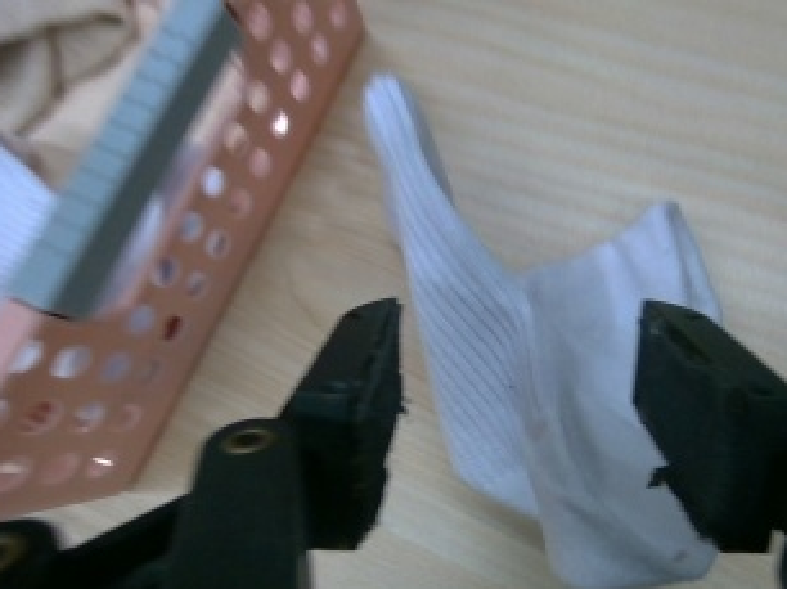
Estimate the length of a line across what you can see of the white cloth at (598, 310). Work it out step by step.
True span ≈ 9.0 cm
Endpoints: (427, 355), (708, 282)
Apparent span = √((708 - 427)² + (355 - 282)²) = 290 px
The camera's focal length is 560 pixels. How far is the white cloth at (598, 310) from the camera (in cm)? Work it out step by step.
Distance = focal length · true span / apparent span = 560 · 9.0 / 290 = 17.4 cm
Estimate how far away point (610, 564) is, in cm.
15.0
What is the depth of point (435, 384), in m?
0.172
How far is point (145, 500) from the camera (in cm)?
18.6
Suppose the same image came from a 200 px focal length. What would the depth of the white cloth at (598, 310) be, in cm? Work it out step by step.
Distance = focal length · true span / apparent span = 200 · 9.0 / 290 = 6.2 cm
